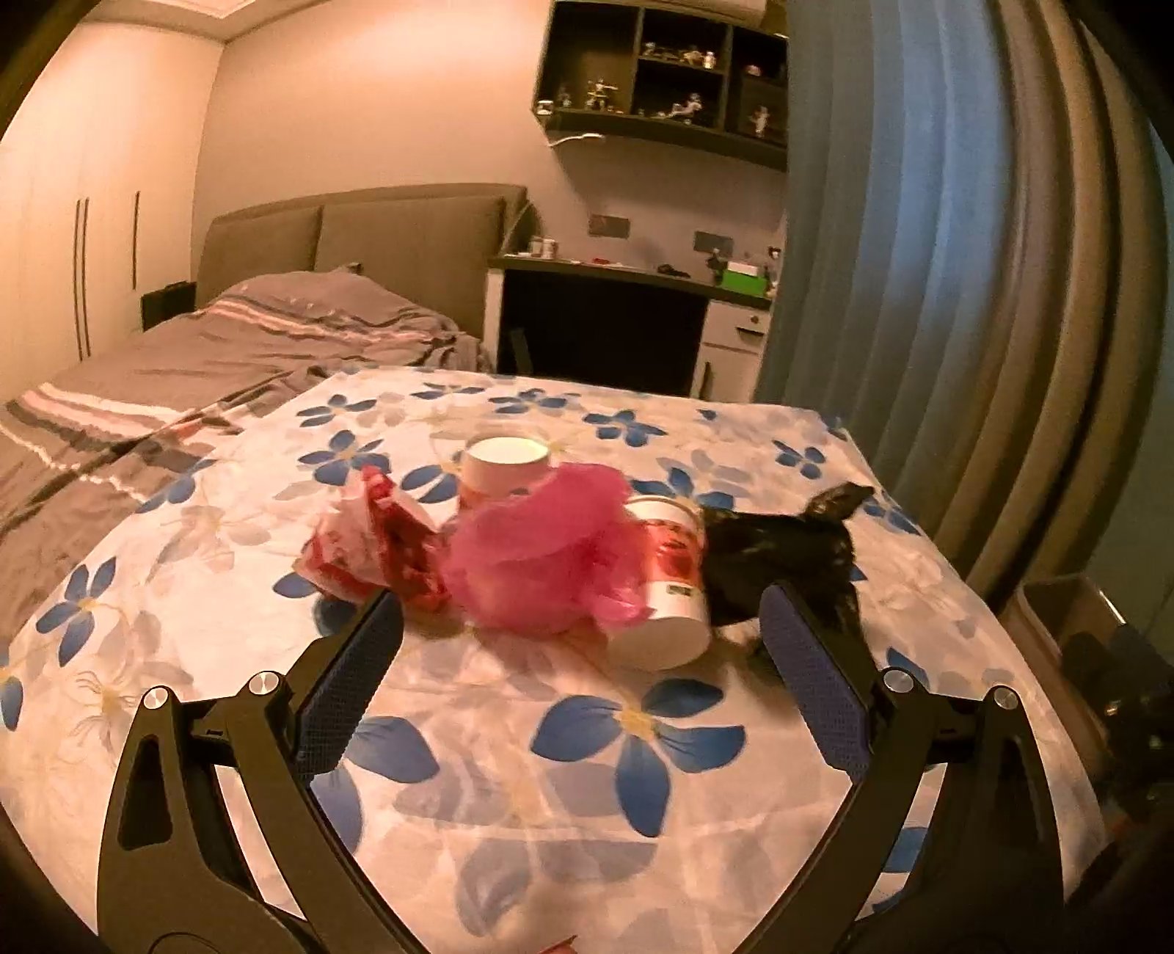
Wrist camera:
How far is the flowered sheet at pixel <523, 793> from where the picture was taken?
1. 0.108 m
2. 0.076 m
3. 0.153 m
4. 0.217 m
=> 3
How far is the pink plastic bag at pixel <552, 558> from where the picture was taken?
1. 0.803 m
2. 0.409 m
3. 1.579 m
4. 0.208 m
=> 4
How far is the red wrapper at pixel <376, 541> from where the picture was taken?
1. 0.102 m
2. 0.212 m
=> 2
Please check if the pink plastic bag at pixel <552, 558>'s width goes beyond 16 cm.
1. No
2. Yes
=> 1
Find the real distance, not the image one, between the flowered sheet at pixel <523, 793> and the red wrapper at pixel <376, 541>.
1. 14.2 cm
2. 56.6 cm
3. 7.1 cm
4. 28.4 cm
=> 1
